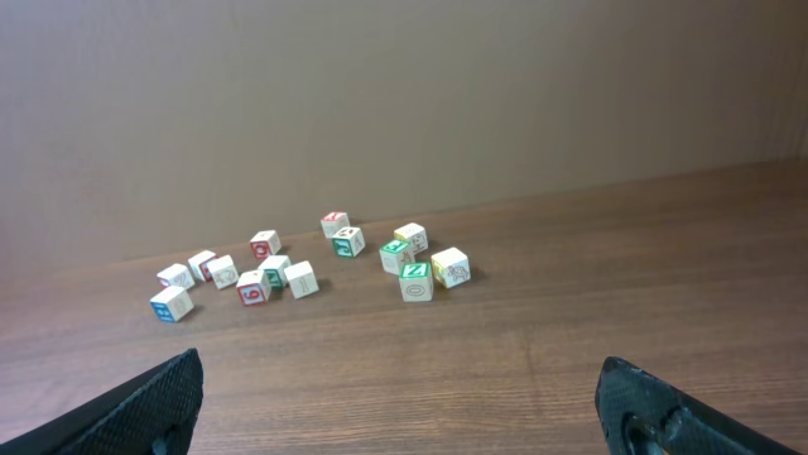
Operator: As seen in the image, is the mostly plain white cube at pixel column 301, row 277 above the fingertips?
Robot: Yes
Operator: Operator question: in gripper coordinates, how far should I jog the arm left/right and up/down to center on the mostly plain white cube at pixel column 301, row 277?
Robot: Left 11.7 cm; down 18.1 cm
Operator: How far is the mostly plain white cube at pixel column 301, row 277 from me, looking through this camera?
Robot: Roughly 47.7 cm
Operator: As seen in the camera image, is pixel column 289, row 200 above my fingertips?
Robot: Yes
